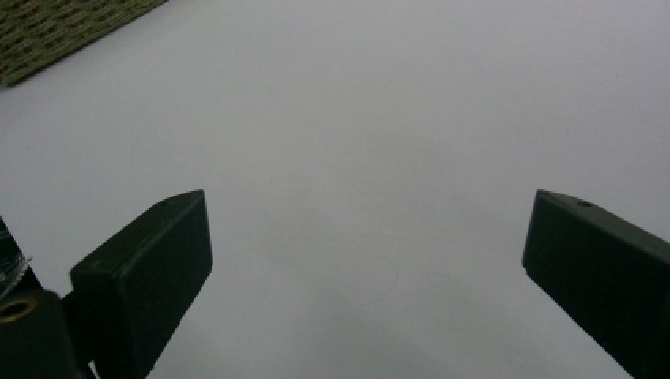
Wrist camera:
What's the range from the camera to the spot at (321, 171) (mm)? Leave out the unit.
233
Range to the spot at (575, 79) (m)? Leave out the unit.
0.258
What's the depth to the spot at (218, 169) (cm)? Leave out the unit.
24.3
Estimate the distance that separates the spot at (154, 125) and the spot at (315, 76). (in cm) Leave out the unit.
13.7
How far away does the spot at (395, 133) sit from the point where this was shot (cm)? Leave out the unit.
24.5
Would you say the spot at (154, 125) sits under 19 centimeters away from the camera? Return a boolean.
False
